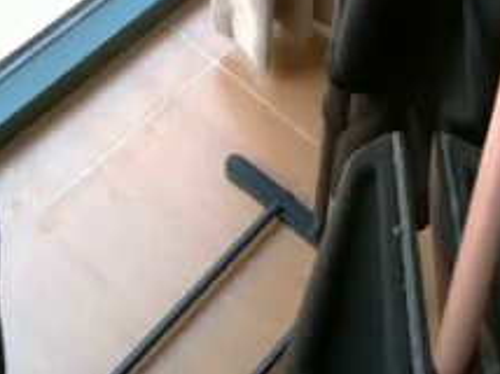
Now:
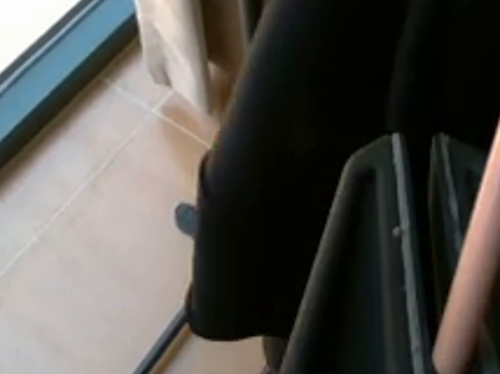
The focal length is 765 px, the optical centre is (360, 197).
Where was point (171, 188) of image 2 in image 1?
[224, 138]
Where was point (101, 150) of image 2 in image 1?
[160, 93]
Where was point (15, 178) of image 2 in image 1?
[75, 110]
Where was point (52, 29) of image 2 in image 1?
out of view
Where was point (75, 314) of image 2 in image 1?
[120, 247]
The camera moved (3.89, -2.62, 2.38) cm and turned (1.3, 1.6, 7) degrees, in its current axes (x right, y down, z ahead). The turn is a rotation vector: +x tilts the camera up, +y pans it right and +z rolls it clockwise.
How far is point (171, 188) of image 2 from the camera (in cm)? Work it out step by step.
Same point in image 1: (224, 138)
Lens distortion: small
With the camera's turn undone = (224, 138) rotated by (-1.3, -1.6, -7) degrees = (197, 173)
Disparity in x = 197 - 171 = 26 px
Pixels from centre = 197 - 360 = -163 px
Depth = (focal length × move right - pixels from centre × move ahead) / disparity = (765 × 3.89 - (-163) × 2.38) / 26 = (2975.85 - (-387.94)) / 26 = 3363.79 / 26 = 129.4 cm
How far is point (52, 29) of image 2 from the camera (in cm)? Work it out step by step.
Same point in image 1: out of view, so can't triangulate
Depth by eye ≈ 136.2 cm
